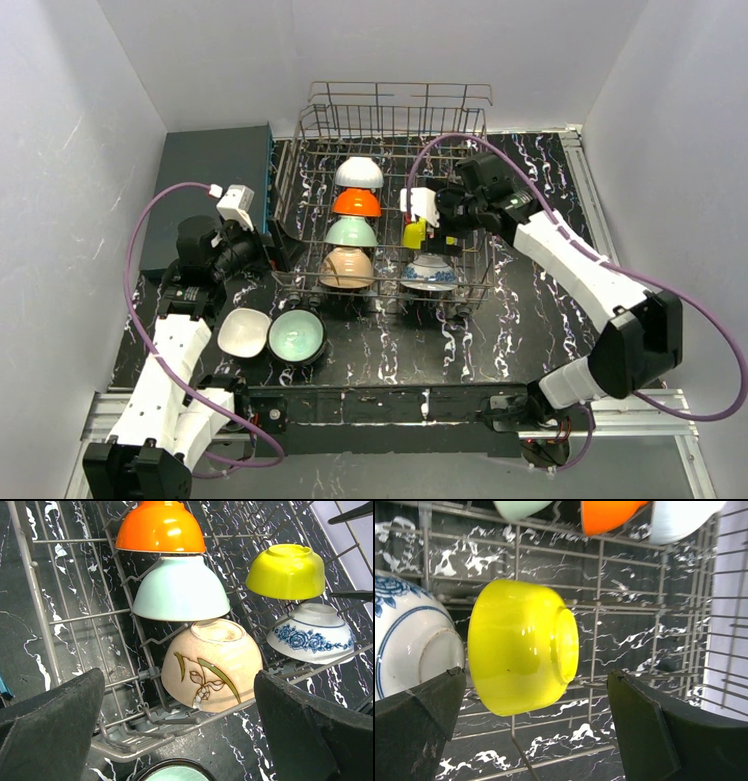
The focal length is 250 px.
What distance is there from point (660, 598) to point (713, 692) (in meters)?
0.24

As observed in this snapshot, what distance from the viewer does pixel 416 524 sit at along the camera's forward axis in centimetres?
24.9

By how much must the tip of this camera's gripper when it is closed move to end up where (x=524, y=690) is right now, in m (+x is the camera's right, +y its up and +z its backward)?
(-0.010, -0.015, -0.027)

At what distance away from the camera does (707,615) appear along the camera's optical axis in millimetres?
490

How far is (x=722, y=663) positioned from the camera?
50.0 cm

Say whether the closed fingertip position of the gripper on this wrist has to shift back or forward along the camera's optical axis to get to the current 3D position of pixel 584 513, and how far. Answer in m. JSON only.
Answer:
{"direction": "forward", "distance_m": 0.080}

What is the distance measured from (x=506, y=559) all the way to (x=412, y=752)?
25.3cm

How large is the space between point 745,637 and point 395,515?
0.53 metres

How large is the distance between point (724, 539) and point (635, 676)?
0.29m

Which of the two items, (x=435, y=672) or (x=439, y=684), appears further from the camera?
(x=435, y=672)

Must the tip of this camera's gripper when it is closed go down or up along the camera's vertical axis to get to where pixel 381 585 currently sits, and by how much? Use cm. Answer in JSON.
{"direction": "up", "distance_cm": 5.2}

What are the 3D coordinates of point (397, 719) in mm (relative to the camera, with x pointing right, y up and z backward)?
(-53, -26, -78)

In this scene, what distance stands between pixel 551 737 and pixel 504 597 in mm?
264

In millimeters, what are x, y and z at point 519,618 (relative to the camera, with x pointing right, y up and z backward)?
(-29, 15, -168)

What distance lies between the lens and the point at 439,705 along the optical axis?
4.34 inches

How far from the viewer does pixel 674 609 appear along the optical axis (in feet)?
1.46

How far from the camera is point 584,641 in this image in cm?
37.1

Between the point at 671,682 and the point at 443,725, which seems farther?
the point at 671,682

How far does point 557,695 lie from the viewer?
20.3cm

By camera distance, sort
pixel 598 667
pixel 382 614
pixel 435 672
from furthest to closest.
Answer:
pixel 598 667, pixel 435 672, pixel 382 614

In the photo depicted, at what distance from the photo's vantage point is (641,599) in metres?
0.41

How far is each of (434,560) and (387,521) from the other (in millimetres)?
53

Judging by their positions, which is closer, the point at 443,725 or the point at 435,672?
the point at 443,725

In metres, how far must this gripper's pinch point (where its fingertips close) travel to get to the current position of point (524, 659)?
0.02

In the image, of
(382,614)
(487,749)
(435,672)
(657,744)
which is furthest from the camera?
(487,749)

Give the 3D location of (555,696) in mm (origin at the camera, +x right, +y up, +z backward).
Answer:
(-5, -44, -201)

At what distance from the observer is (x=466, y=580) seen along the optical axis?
0.28 metres
